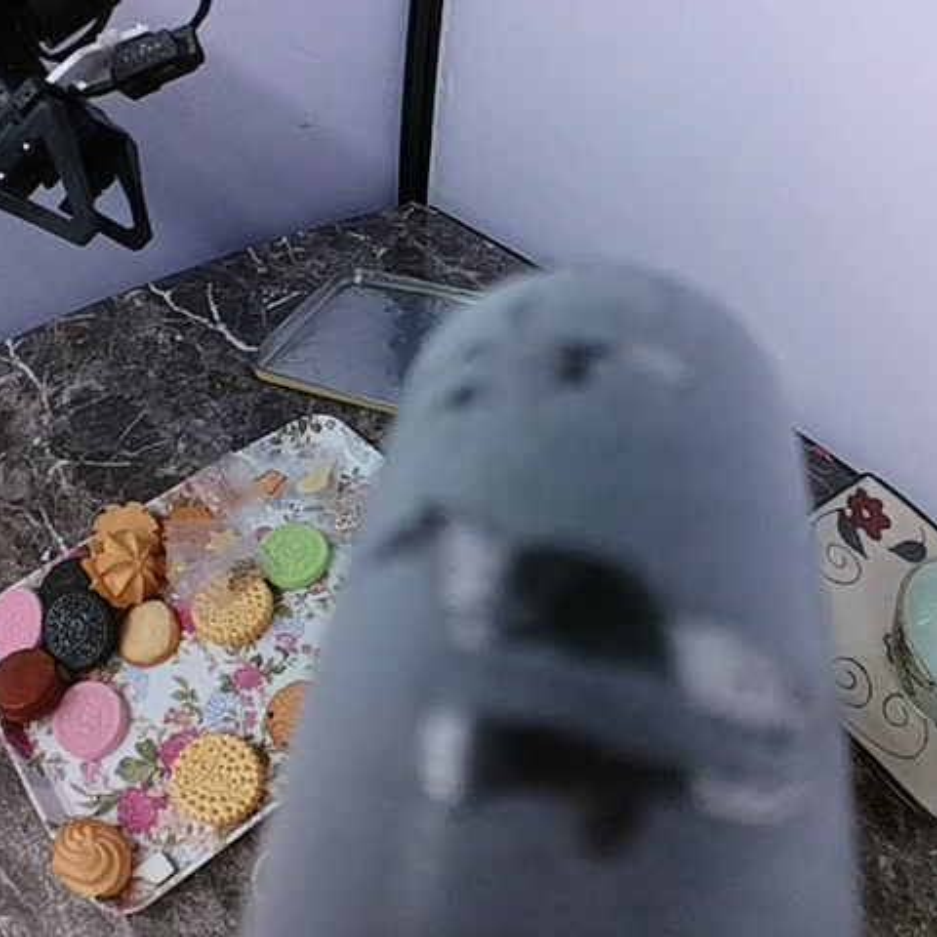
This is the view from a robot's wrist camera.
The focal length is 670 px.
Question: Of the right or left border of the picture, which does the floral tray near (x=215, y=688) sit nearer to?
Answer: Left.

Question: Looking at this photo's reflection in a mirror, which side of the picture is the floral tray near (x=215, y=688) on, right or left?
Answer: Right.

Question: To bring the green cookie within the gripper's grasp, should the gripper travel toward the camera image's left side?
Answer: Yes.

